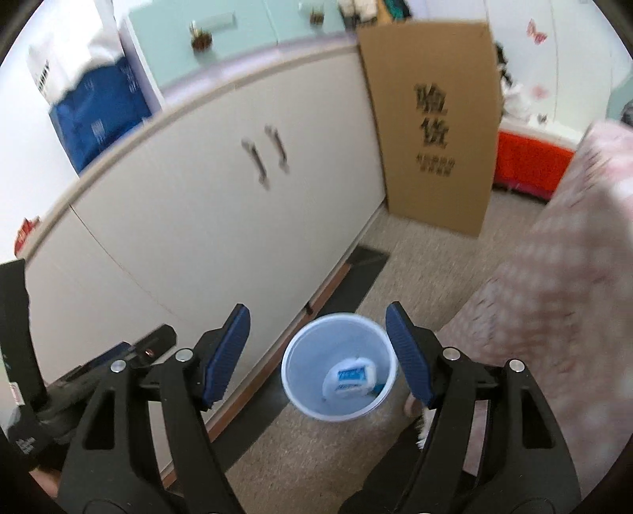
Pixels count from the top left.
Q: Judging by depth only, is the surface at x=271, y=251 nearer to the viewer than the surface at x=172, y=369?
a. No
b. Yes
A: a
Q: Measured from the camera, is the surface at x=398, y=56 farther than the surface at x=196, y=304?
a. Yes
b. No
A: a
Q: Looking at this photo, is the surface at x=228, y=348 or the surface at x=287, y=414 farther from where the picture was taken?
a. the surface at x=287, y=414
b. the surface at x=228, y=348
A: a
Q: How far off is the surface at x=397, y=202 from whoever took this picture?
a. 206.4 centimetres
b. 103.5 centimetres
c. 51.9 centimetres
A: b
